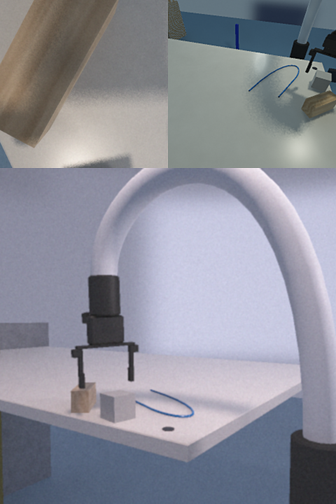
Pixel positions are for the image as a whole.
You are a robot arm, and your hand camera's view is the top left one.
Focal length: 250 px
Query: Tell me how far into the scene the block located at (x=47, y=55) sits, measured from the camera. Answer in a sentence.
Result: The distance between the lens and the block located at (x=47, y=55) is 0.137 m.
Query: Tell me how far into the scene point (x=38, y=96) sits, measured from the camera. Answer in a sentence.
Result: The distance between the lens and point (x=38, y=96) is 0.139 m.
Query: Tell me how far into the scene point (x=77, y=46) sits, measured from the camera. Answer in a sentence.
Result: The distance between the lens and point (x=77, y=46) is 0.136 m.
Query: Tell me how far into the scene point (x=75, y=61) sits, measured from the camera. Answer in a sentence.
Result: The distance between the lens and point (x=75, y=61) is 0.137 m.
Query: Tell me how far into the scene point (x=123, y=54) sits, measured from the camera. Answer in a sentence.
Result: The distance between the lens and point (x=123, y=54) is 0.181 m.
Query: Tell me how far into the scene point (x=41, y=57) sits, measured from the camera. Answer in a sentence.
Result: The distance between the lens and point (x=41, y=57) is 0.138 m.
